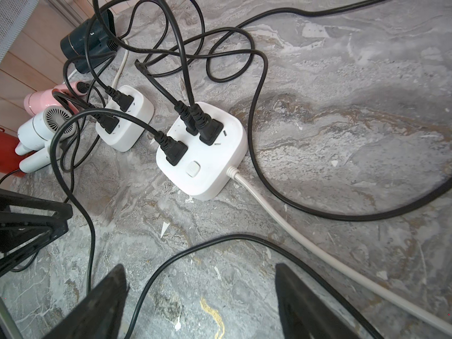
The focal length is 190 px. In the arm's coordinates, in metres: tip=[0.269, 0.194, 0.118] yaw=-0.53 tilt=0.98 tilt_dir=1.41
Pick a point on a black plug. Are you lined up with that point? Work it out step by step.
Black plug: pixel (174, 149)
Going straight down, the gripper lands at: (255, 268)
Error right in the picture ≈ -0.069 m
Error up in the picture ≈ 0.115 m
Picture right, in the arm's axes = (cos(yaw), sin(yaw)) = (cos(-0.53), sin(-0.53)) = (0.863, -0.506)
Picture up, in the arm's axes = (-sin(yaw), cos(yaw)) = (0.506, 0.863)
Move = error right × picture right + error up × picture up = -0.069 × (0.863, -0.506) + 0.115 × (0.506, 0.863) = (-0.001, 0.134) m
New position = tip + move = (0.269, 0.194) + (-0.001, 0.134) = (0.268, 0.328) m
Distance to move = √((-0.001)² + 0.134²) = 0.134 m
Lined up (within 0.02 m)? 0.134 ≥ 0.02, so no
